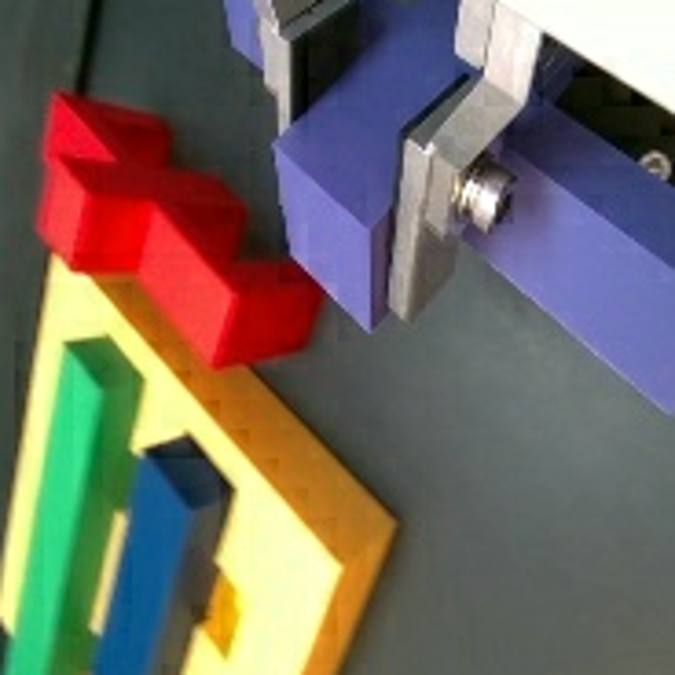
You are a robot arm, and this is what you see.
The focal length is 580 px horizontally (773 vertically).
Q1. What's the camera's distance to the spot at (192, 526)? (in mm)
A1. 255 millimeters from the camera.

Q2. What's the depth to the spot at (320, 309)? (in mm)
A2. The spot at (320, 309) sits about 302 millimeters away.

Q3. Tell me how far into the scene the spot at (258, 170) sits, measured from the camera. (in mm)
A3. Looks like 320 millimeters.

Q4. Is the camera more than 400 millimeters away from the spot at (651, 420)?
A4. No

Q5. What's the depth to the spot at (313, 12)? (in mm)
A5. Somewhere near 137 millimeters.

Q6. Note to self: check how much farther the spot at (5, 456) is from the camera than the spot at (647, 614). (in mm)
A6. Close to 250 millimeters.

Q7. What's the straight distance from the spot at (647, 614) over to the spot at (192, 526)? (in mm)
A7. My estimate is 190 millimeters.

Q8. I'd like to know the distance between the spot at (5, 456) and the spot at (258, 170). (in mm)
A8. About 318 millimeters, straight-line.

